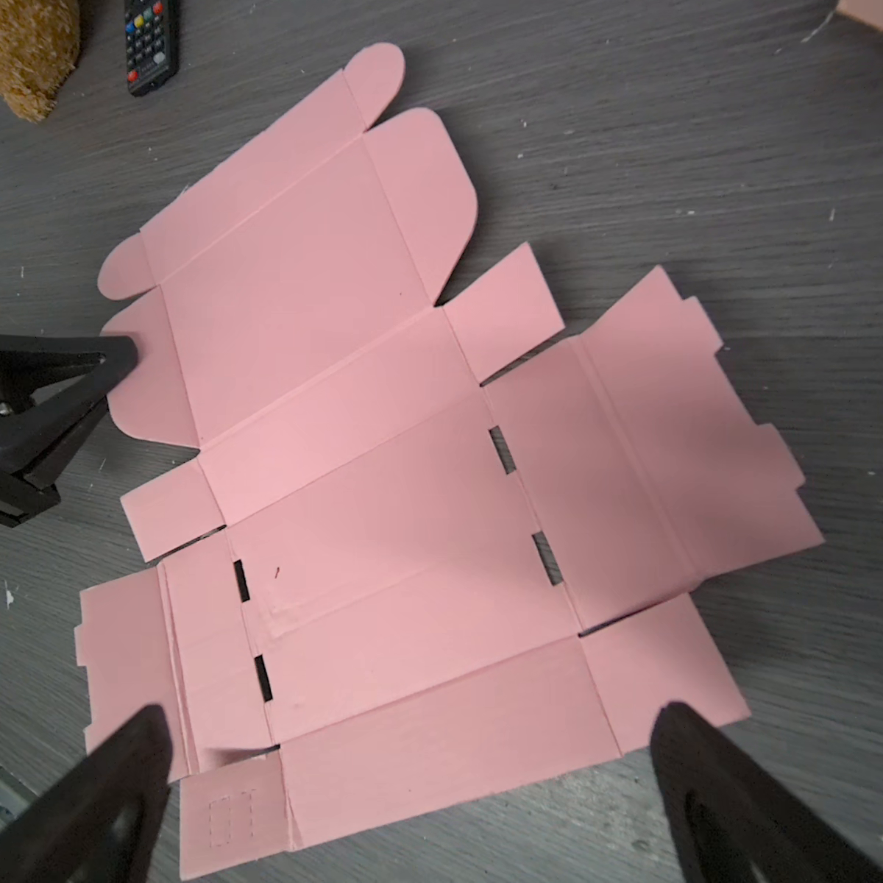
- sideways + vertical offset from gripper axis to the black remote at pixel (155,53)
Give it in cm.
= left: 17.7; up: 16.2
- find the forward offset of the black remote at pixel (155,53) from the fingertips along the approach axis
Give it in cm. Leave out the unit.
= 36.7
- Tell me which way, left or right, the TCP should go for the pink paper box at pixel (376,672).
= left
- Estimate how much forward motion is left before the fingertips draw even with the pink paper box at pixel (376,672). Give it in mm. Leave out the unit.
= 89
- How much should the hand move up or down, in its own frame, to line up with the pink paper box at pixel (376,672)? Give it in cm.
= down: 9.1
